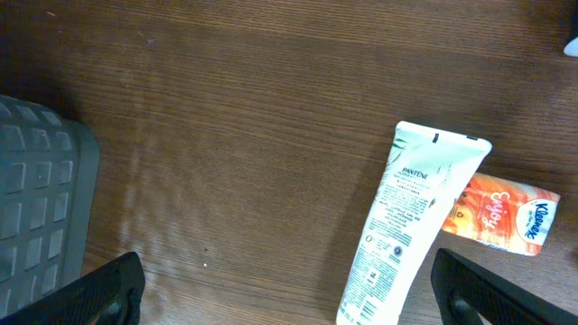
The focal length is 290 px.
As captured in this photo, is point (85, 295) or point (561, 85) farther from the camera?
point (561, 85)

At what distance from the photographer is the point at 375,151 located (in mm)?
276

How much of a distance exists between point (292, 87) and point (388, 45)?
97mm

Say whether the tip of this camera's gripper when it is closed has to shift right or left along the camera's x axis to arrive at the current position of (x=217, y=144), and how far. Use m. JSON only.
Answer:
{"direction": "left", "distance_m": 0.073}

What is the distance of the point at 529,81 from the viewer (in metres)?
0.251

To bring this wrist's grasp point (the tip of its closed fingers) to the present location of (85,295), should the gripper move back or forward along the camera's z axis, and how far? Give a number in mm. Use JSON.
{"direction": "back", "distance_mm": 26}

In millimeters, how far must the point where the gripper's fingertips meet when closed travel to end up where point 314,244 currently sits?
201

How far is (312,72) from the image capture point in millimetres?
283

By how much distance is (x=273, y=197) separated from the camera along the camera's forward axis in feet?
0.964

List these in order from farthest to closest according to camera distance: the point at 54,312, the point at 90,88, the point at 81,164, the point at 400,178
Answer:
the point at 90,88, the point at 81,164, the point at 400,178, the point at 54,312

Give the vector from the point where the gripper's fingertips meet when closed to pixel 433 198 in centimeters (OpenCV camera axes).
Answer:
(11.1, -0.7, 12.7)

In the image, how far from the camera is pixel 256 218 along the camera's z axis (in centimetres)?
29.8

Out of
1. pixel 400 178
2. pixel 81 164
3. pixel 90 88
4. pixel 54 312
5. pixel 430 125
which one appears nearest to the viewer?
pixel 54 312

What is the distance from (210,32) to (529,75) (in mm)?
298

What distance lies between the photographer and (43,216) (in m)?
0.257

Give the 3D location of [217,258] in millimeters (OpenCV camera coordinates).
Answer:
(-76, 100, 307)

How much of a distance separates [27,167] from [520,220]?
0.396 m

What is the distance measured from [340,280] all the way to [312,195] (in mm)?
88

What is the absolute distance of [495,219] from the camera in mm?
233

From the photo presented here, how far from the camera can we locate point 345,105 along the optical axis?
27.8cm

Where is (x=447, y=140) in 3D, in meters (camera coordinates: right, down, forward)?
(0.126, -0.018, 0.232)

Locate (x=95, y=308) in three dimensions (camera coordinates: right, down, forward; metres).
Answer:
(-0.048, 0.036, 0.072)

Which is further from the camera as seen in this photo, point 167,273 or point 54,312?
point 167,273

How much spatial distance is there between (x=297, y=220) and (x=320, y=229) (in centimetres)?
2.4

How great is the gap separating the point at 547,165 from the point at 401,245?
0.497ft

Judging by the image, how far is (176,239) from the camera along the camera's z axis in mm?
314

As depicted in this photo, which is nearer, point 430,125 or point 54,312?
point 54,312
